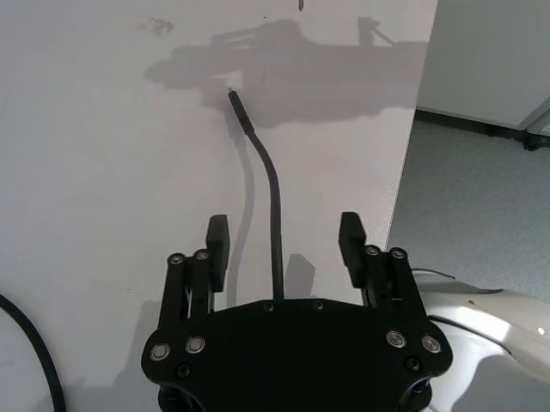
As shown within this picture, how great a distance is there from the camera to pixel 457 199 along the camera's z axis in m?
1.120

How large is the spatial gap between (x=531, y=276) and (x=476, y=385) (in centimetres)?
65.0

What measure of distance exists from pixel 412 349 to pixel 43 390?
0.189 meters

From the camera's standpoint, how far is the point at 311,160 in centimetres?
23.1

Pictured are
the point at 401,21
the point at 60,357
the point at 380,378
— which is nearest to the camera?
the point at 380,378

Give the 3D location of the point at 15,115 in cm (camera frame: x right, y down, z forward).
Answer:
(-18.7, -6.8, 24.1)

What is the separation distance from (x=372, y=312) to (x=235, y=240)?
0.115 meters

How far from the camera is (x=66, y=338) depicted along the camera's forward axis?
18.6 centimetres

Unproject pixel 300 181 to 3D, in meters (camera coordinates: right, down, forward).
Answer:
(0.016, -0.019, 0.224)

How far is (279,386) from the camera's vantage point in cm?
8.8

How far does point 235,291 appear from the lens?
0.198 metres

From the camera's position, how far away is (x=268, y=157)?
23.0 cm

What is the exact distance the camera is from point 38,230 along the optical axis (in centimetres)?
21.0

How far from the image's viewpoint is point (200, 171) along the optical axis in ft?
0.741

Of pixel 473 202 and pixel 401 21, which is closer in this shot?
pixel 401 21

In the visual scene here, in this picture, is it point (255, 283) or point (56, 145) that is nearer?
point (255, 283)

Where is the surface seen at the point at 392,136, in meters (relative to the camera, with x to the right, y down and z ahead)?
(0.083, -0.052, 0.239)

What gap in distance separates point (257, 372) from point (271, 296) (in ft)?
0.345

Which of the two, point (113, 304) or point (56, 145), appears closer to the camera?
point (113, 304)

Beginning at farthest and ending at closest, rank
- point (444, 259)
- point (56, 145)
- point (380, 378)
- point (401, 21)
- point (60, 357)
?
point (444, 259), point (401, 21), point (56, 145), point (60, 357), point (380, 378)

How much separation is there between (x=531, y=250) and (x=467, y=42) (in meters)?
0.663

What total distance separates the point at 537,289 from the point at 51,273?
4.100 ft

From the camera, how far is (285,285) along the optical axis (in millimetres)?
200
